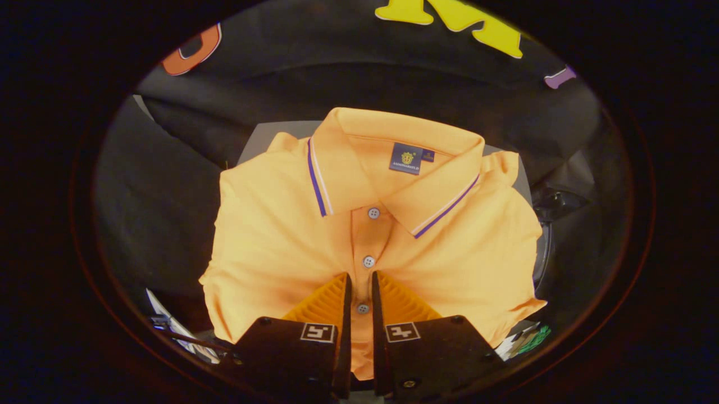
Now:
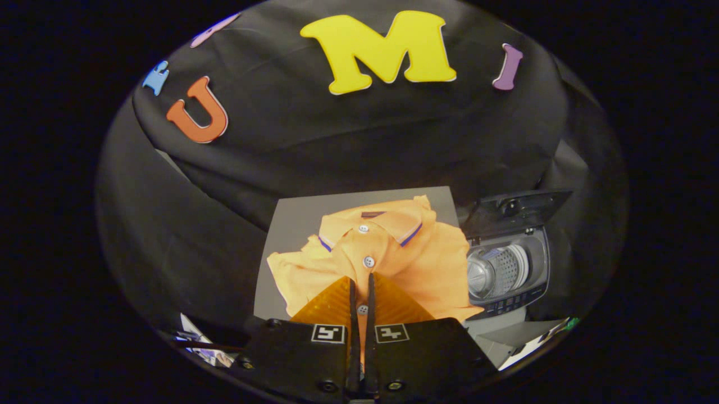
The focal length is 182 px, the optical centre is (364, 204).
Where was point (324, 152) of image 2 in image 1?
[331, 81]
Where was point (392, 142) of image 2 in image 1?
[419, 88]
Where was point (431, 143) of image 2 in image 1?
[459, 103]
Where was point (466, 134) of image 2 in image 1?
[496, 108]
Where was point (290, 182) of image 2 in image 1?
[274, 115]
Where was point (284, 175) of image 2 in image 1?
[269, 105]
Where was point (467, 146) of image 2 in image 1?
[492, 119]
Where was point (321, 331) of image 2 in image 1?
on the gripper
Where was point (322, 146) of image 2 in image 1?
[331, 73]
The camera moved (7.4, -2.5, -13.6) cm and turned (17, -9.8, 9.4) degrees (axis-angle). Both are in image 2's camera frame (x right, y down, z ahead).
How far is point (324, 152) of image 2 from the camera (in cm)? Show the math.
Same point in image 1: (331, 81)
Lens distortion: too large to triangulate
Estimated depth ≈ 60.5 cm
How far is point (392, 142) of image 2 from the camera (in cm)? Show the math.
Same point in image 1: (419, 88)
Lens distortion: too large to triangulate
Estimated depth ≈ 58.6 cm
